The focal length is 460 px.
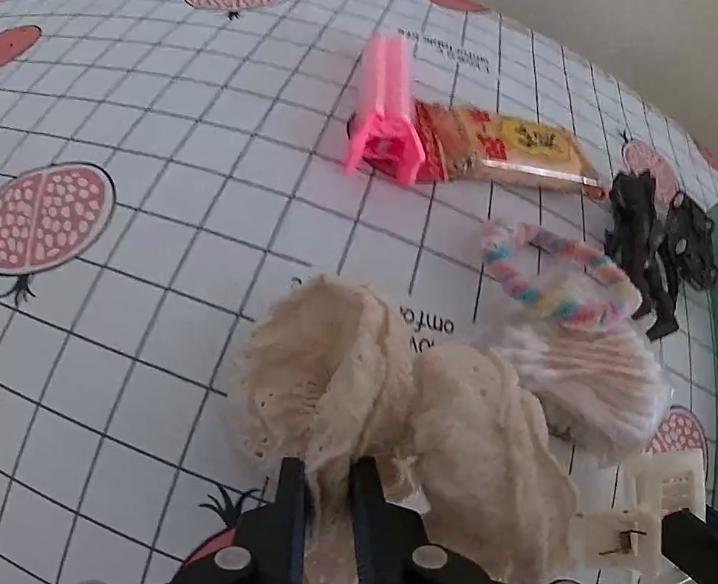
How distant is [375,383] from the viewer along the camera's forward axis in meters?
0.110

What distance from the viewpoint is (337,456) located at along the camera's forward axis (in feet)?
0.346

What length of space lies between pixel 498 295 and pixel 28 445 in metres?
0.197

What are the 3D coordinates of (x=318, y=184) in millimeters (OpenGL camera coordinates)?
(-17, 48, -197)

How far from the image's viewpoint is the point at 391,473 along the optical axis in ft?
0.375

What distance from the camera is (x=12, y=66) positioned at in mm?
202

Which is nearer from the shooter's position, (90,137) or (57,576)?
(57,576)

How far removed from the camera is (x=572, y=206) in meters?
0.234

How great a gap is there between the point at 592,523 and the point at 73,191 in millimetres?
247

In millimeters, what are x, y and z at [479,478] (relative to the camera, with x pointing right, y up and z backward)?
(32, -47, -106)

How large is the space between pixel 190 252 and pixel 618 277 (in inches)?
7.07

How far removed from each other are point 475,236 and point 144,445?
6.44 inches

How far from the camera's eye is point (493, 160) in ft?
0.646

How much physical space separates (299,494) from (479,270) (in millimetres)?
134

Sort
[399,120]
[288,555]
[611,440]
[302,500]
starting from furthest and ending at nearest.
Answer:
1. [399,120]
2. [611,440]
3. [302,500]
4. [288,555]

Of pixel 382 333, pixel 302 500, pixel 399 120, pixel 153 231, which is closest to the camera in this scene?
pixel 302 500

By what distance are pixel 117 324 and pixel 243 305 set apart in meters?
0.048

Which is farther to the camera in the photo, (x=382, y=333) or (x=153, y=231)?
(x=153, y=231)

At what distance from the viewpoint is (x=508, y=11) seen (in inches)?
15.47

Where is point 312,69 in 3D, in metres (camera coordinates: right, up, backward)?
(-0.024, 0.128, -0.236)

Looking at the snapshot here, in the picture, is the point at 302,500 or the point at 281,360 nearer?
the point at 302,500

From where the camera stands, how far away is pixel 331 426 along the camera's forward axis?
10.8 centimetres

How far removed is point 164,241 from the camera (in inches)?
6.64
